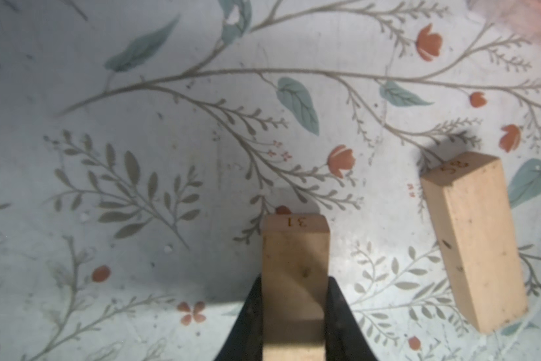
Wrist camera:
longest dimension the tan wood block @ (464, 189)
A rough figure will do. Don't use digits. Eight centimetres
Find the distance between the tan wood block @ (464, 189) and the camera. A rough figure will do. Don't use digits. Eight centimetres
